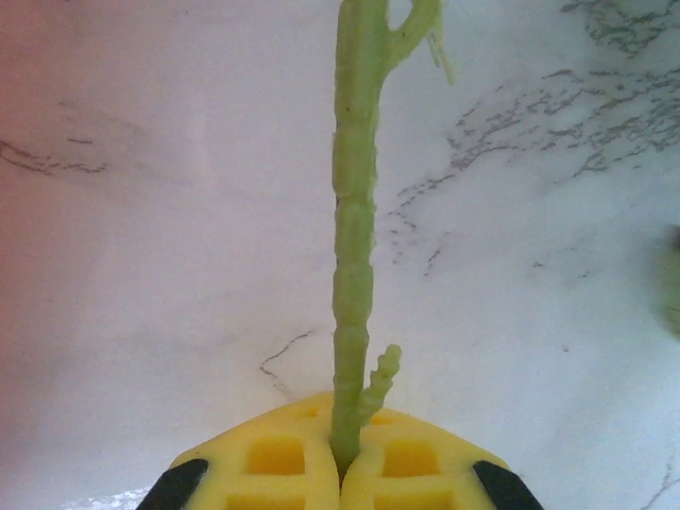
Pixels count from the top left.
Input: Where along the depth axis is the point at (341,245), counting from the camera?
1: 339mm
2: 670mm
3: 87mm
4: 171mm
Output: 3
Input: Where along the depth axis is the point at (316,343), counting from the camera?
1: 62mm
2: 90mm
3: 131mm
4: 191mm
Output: 2
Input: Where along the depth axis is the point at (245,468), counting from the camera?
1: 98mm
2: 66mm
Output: 2
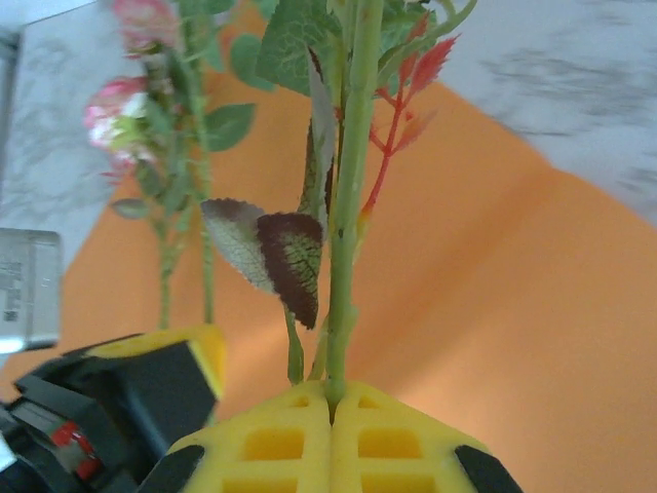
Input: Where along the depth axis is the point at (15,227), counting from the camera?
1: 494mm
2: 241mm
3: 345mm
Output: 1
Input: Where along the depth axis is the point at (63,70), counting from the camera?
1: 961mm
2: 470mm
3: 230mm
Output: 2
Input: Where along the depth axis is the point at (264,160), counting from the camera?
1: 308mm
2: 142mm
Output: 1
